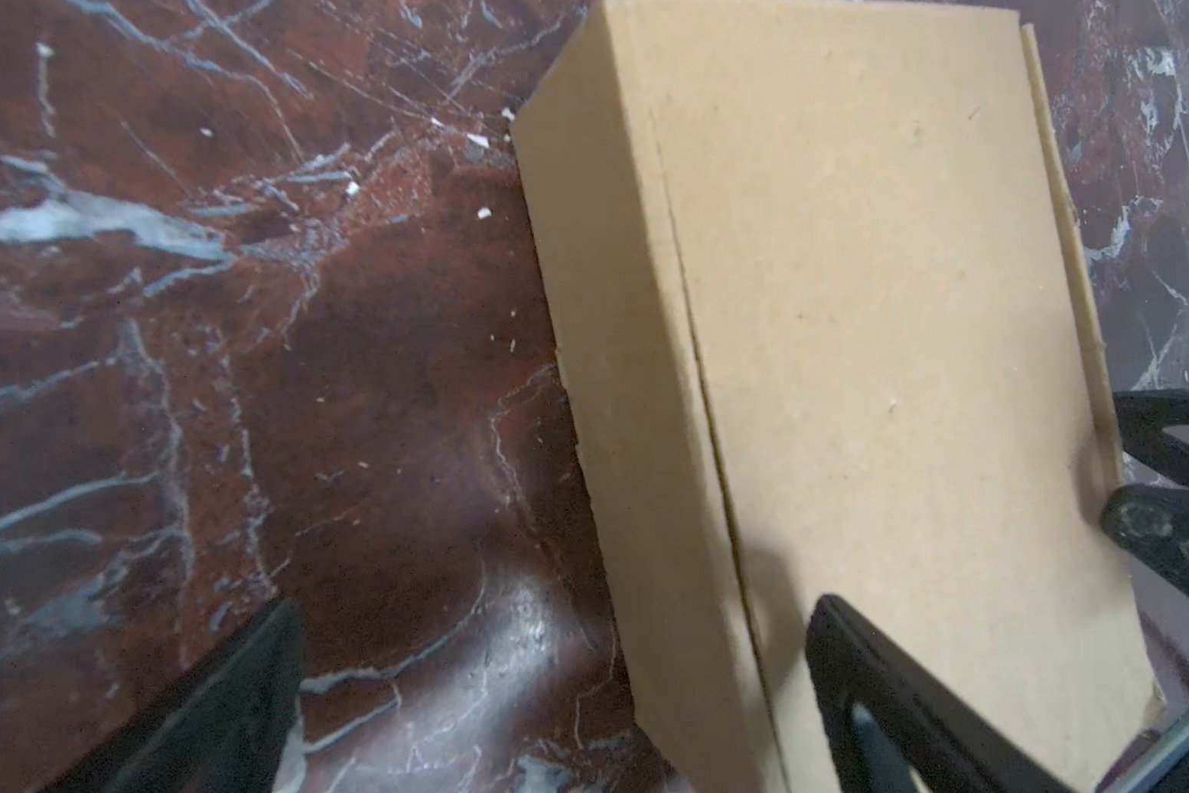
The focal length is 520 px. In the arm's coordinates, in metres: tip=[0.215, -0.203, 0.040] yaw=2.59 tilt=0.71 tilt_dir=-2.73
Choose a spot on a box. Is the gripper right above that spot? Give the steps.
Box: at (810, 253)
Going straight down, the gripper lands at: (488, 572)
Gap right in the image ≈ 0.050 m
Gap up in the image ≈ 0.067 m
Image right, in the arm's axes = (cos(yaw), sin(yaw)) = (cos(2.59), sin(2.59)) = (-0.852, 0.524)
Image up, in the arm's axes = (-sin(yaw), cos(yaw)) = (-0.524, -0.852)
Move = gap right × image right + gap up × image up = 0.050 × (-0.852, 0.524) + 0.067 × (-0.524, -0.852) = (-0.078, -0.031) m
Goal = tip + move = (0.215, -0.203) + (-0.078, -0.031) = (0.137, -0.234) m
Distance to move = √((-0.078)² + (-0.031)²) = 0.084 m
Lined up (within 0.02 m)? 0.084 ≥ 0.02, so no
